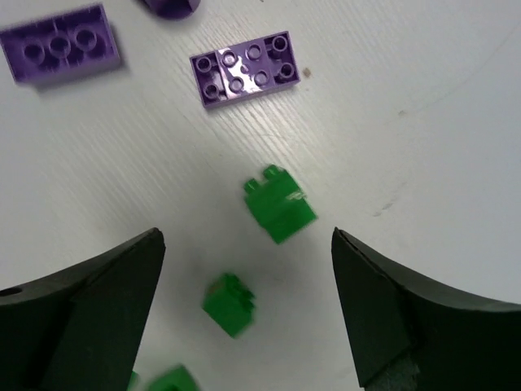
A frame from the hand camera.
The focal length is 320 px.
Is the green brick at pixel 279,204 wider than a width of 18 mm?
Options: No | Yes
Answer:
Yes
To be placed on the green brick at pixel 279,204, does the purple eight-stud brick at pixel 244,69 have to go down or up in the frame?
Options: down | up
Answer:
down
